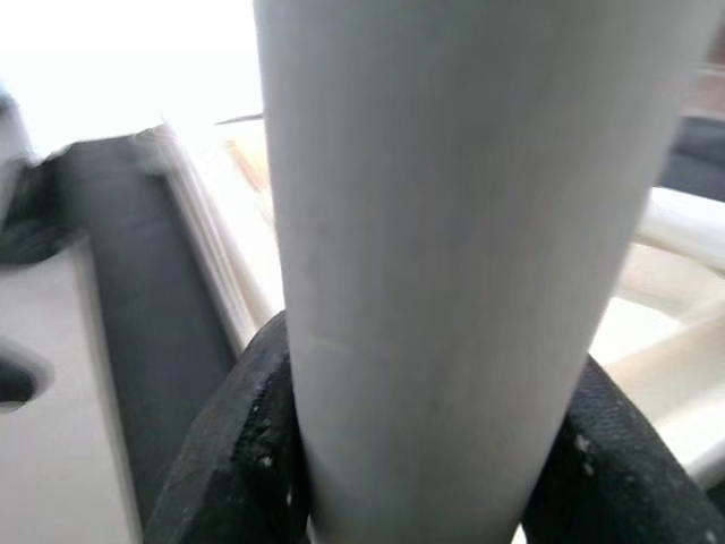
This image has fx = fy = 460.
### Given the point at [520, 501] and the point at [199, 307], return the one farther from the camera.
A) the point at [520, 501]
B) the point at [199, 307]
B

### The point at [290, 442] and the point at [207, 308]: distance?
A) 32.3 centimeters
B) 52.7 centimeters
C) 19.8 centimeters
C

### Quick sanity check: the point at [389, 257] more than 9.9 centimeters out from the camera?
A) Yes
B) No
B

